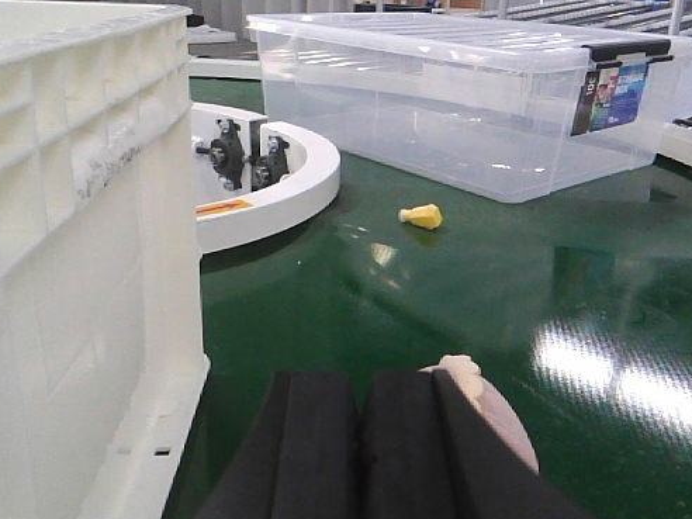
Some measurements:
1. Which is nearest the camera out of the spot at <366, 187> and the spot at <379, 362>?
the spot at <379, 362>
2. How far does the spot at <13, 267> lie from the point of view of this shot? Measure in m.
0.198 meters
3. How far from the camera would you say the spot at <99, 227> is? Measure in m.
0.281 meters
4. Where along the depth axis is the spot at <657, 263>, counting from the camera? Measure in m.
0.661 meters
5. Please report the distance between the lens and the spot at <452, 86>. Measure in m.
0.831 meters
